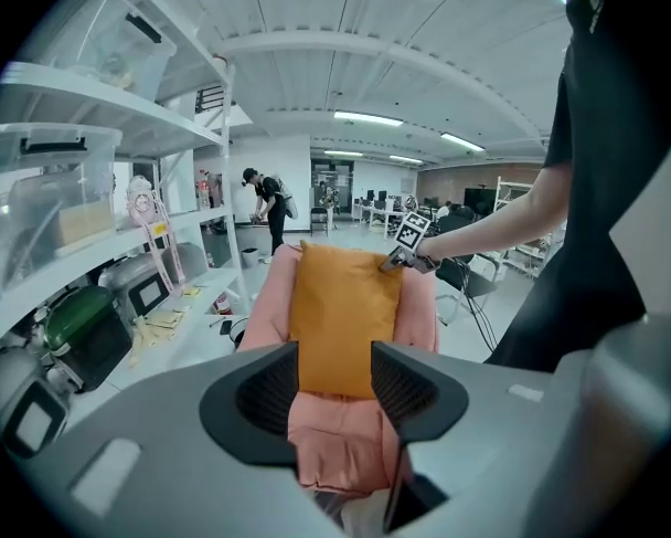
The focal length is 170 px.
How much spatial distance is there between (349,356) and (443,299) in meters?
1.835

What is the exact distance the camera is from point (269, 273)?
62.7cm

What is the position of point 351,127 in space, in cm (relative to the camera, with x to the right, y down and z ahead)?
(39.1, -340.2, 325.2)

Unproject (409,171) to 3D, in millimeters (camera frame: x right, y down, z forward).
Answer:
(2611, -3380, 5015)

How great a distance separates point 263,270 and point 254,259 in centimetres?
26.6

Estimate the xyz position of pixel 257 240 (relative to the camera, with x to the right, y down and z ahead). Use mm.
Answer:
(-1867, -682, 3739)

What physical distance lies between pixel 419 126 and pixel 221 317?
4817mm

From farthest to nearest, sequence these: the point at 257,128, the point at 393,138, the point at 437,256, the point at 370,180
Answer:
1. the point at 370,180
2. the point at 393,138
3. the point at 257,128
4. the point at 437,256

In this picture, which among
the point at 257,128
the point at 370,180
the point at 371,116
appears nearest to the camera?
the point at 371,116

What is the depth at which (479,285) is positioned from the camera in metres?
1.258

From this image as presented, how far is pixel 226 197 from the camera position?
889mm

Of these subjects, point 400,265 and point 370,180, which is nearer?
point 400,265

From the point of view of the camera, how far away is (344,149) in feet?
14.602

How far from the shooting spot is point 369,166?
15.960 ft

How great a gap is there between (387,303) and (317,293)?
23.6 cm

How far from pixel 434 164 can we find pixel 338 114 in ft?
15.072

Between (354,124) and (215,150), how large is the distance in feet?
11.622

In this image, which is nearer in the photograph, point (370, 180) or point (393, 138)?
point (393, 138)

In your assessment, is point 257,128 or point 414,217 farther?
point 257,128

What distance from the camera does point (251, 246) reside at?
3.354 metres

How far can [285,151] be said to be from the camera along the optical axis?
3.625 meters

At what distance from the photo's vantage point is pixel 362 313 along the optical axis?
0.509 m

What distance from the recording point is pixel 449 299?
5.915 ft
